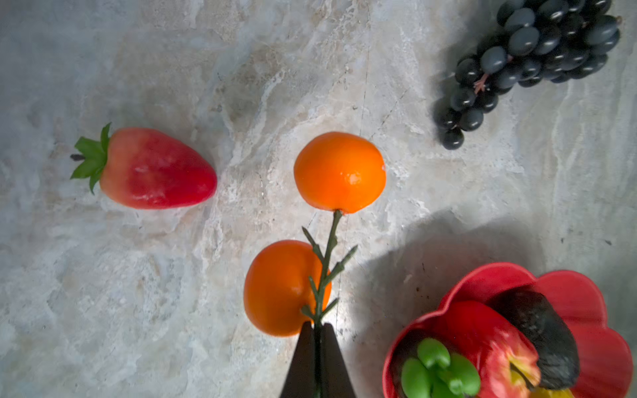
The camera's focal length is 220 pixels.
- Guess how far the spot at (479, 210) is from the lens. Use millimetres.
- Approx. 232 millimetres.
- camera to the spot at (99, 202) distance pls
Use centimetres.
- Approx. 19.5 centimetres.
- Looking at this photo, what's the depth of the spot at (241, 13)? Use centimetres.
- Approx. 19.3 centimetres.
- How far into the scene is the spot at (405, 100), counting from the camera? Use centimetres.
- Approx. 21.4 centimetres.
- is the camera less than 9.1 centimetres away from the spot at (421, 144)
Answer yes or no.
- No.
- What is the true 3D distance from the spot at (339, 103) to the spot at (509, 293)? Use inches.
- Approx. 9.2 inches.
